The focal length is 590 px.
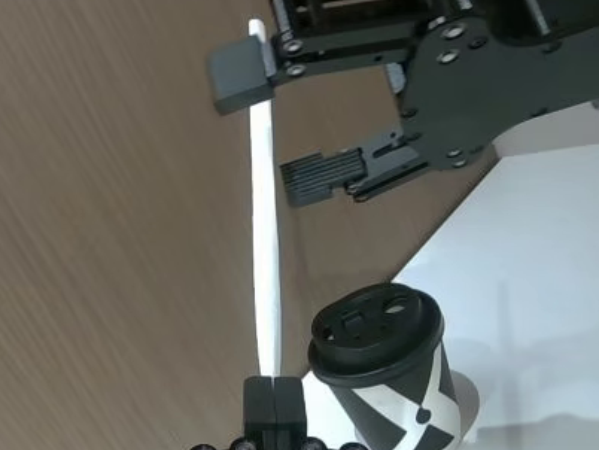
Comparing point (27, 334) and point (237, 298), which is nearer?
point (27, 334)

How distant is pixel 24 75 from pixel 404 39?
30.0 cm

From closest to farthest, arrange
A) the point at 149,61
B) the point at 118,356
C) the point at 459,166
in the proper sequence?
1. the point at 459,166
2. the point at 118,356
3. the point at 149,61

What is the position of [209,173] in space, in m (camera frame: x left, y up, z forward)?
(0.074, 0.041, 0.478)

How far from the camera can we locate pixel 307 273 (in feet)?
1.815

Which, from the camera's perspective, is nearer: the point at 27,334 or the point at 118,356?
the point at 27,334

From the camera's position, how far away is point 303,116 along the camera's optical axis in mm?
557

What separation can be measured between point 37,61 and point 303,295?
0.298m

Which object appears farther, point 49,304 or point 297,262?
point 297,262

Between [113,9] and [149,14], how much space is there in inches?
1.18

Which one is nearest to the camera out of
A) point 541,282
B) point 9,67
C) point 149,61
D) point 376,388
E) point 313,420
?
point 376,388

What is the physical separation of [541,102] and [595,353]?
284 millimetres

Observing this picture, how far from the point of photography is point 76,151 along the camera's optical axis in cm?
39.9

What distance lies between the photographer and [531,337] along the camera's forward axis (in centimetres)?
46.2

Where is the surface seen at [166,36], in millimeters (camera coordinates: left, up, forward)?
(104, 145, 456)

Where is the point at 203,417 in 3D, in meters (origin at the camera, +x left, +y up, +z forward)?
(0.078, -0.156, 0.461)

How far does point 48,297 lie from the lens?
0.378 meters

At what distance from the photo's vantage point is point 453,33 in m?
0.165

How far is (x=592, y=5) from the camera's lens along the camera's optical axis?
175mm

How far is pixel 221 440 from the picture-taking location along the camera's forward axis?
1.552 ft

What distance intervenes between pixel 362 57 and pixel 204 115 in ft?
1.066

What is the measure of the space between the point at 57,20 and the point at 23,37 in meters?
0.029

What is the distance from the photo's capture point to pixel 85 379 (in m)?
0.394
